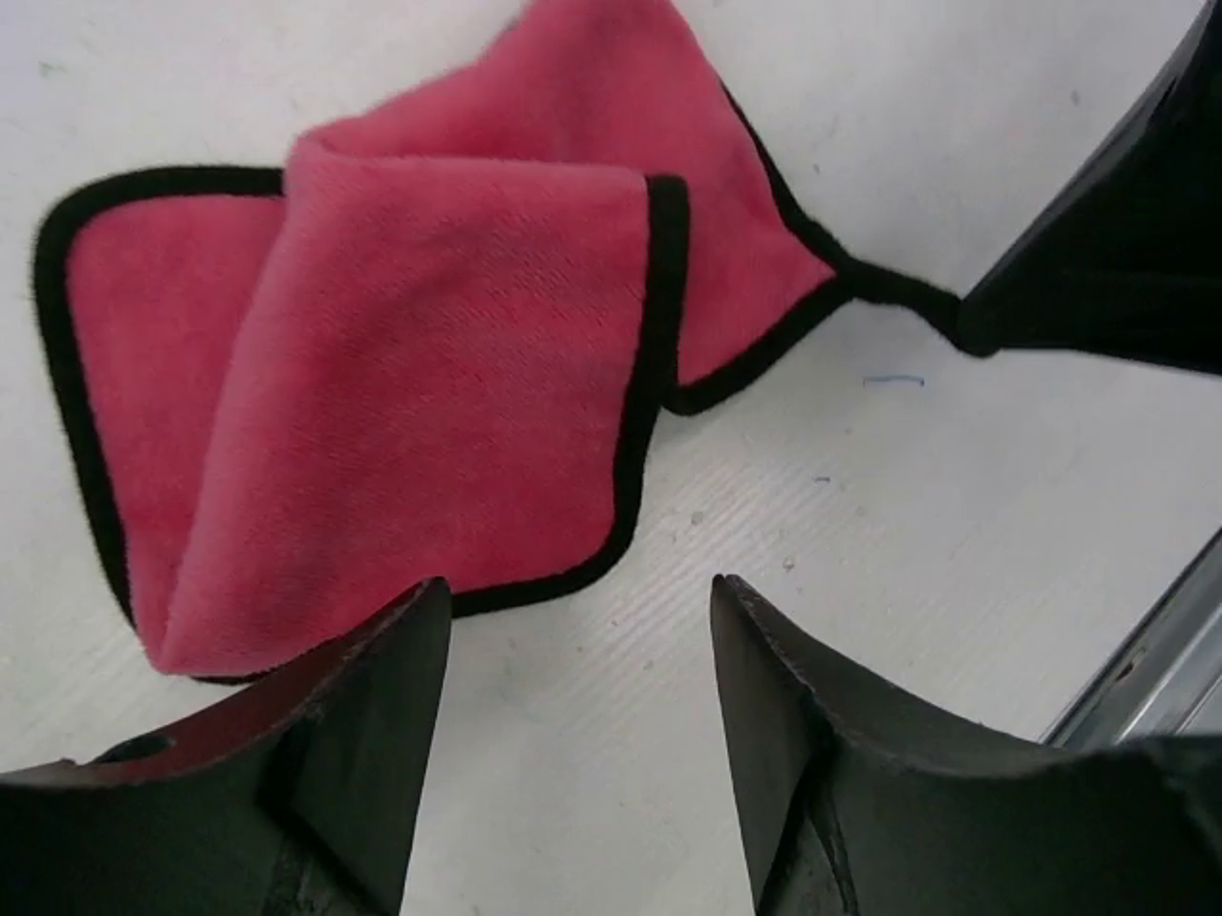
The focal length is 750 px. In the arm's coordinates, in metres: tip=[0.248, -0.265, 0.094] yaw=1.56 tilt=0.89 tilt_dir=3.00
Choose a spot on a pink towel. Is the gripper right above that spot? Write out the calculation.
Pink towel: pixel (350, 382)
Where the gripper would land: (551, 554)
Gap right in the picture ≈ -0.052 m
Gap up in the picture ≈ 0.045 m
Picture right, in the arm's axes = (cos(yaw), sin(yaw)) = (cos(1.56), sin(1.56)) = (0.011, 1.000)
Picture up, in the arm's axes = (-sin(yaw), cos(yaw)) = (-1.000, 0.011)
Move = gap right * picture right + gap up * picture up = -0.052 * (0.011, 1.000) + 0.045 * (-1.000, 0.011) = (-0.046, -0.052) m
Target = tip + move = (0.248, -0.265) + (-0.046, -0.052) = (0.202, -0.317) m
Length of the move = sqrt((-0.046)^2 + (-0.052)^2) = 0.069 m
Lined up (within 0.02 m)? 0.069 >= 0.02, so no
